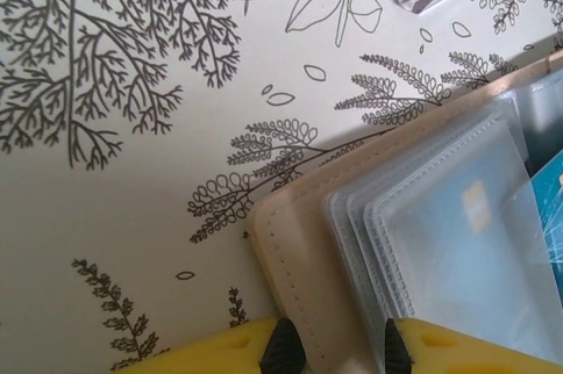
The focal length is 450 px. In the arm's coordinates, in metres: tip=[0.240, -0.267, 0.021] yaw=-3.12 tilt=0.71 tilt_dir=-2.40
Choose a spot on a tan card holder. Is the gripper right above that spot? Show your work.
Tan card holder: at (294, 244)
Spot straight below the gripper: (324, 331)
Offset right in the image: about -0.007 m
Offset up in the image: about 0.019 m
Image right, in the arm's axes = (cos(yaw), sin(yaw)) = (cos(-3.12), sin(-3.12)) = (-1.000, -0.022)
Image up, in the arm's axes = (-sin(yaw), cos(yaw)) = (0.022, -1.000)
Move = offset right * image right + offset up * image up = -0.007 * (-1.000, -0.022) + 0.019 * (0.022, -1.000) = (0.007, -0.019) m
Target = tip + move = (0.240, -0.267) + (0.007, -0.019) = (0.247, -0.286) m
Distance to move = sqrt(0.007^2 + (-0.019)^2) = 0.02025 m
Lined up (within 0.02 m)? 0.02025 >= 0.02, so no
